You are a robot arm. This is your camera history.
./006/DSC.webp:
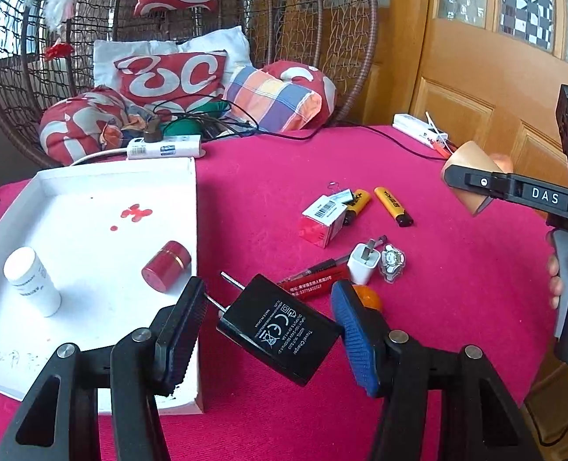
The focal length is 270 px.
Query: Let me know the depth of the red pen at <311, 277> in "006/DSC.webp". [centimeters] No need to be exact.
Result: ~24 cm
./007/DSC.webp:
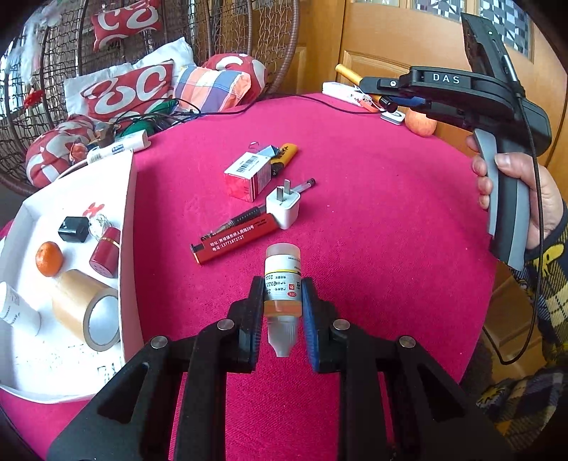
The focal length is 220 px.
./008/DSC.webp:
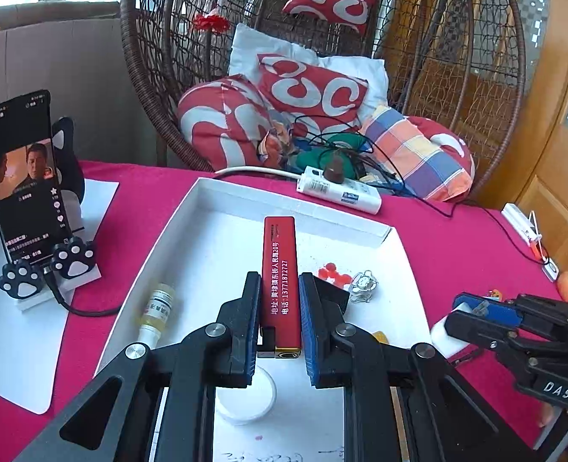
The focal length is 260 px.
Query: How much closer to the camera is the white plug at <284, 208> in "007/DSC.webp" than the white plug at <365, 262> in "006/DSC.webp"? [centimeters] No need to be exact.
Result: 5 cm
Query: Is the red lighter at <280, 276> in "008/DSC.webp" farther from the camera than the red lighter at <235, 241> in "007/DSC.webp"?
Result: no
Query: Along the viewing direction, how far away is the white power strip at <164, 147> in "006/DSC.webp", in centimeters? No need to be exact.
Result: ~39 cm
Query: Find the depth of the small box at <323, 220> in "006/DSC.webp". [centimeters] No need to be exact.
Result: ~28 cm
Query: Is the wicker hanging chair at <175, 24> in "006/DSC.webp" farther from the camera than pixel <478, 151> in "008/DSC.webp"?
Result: yes
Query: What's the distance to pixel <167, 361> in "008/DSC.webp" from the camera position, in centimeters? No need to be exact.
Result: ~7 cm
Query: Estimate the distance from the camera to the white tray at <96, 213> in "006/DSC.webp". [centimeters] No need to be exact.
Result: ~28 cm
